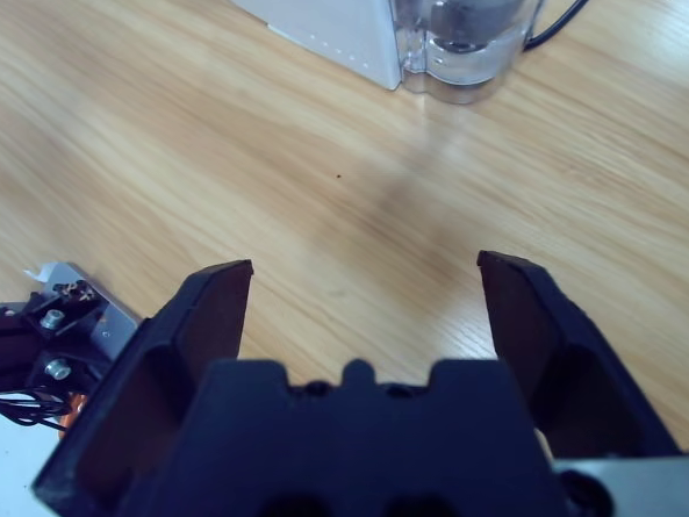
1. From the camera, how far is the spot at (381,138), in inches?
10.6 in.
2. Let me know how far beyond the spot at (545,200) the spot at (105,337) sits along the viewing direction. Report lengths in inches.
2.7 in.
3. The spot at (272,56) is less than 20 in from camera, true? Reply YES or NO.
YES.
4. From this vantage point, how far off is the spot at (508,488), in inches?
1.6 in.
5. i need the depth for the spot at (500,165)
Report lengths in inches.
9.7 in.
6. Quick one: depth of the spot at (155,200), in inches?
12.3 in.
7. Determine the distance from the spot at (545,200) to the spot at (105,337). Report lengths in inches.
14.6 in.
